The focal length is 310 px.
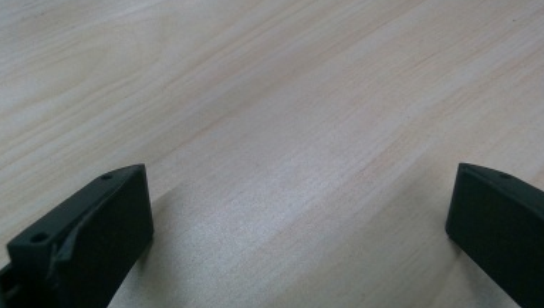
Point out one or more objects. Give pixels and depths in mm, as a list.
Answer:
- pale wooden table (252, 77): 128 mm

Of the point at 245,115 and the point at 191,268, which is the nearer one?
the point at 191,268

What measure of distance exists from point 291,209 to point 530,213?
0.062m

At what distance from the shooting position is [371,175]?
0.109 meters

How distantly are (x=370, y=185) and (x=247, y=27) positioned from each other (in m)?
0.088

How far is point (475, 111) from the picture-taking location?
122 mm

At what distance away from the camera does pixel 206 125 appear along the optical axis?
0.118m

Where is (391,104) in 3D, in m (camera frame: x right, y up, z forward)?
(0.047, 0.020, 0.123)

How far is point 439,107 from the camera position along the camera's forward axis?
0.122m

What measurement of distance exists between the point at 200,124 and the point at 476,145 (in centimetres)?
10.4

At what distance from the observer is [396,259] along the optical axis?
3.82 inches

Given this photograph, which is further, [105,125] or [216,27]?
[216,27]

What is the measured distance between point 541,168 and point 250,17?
131mm

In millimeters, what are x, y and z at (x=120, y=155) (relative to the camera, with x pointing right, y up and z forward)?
(-56, 0, 112)

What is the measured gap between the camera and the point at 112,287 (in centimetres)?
6.8

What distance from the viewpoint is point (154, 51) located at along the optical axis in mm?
133

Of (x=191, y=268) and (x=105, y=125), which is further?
(x=105, y=125)

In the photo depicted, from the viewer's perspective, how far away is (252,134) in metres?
0.116
